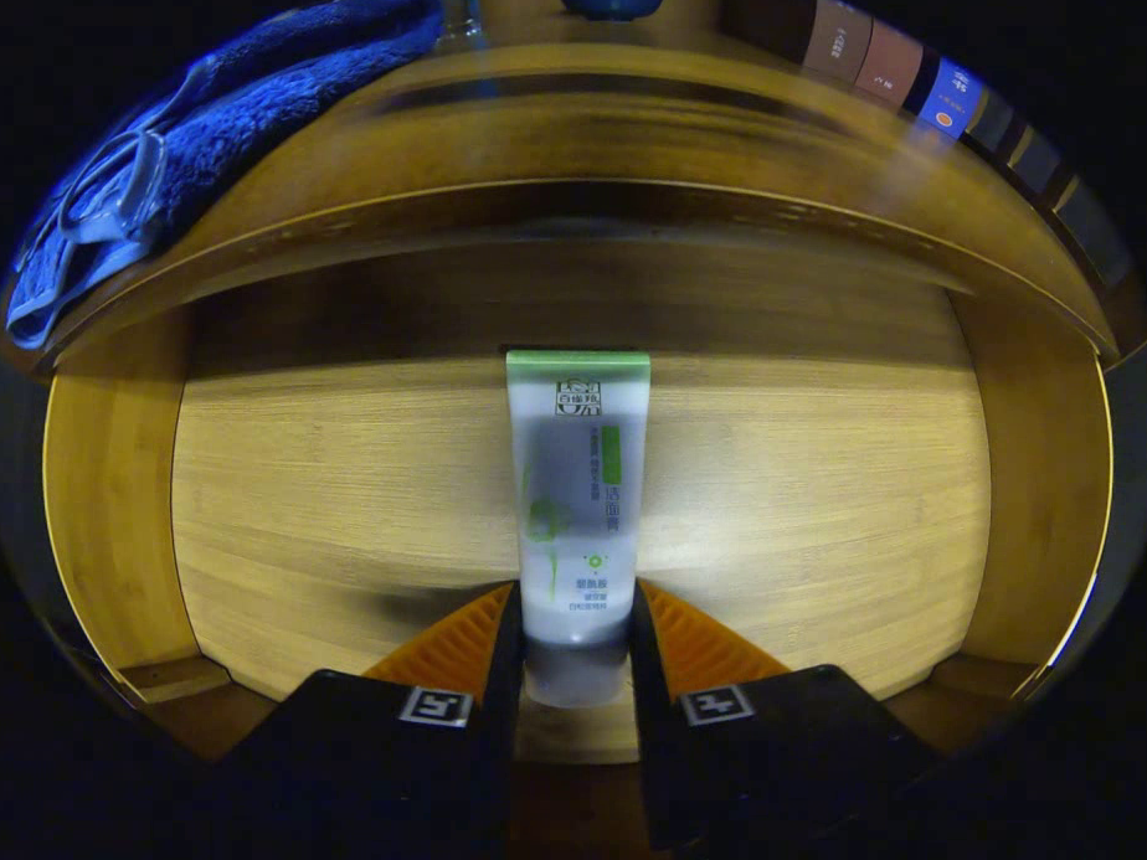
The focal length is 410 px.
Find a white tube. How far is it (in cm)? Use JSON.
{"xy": [577, 377], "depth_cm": 11.2}
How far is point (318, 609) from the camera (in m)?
0.140
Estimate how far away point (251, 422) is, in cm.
15.4
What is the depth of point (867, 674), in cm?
13.5
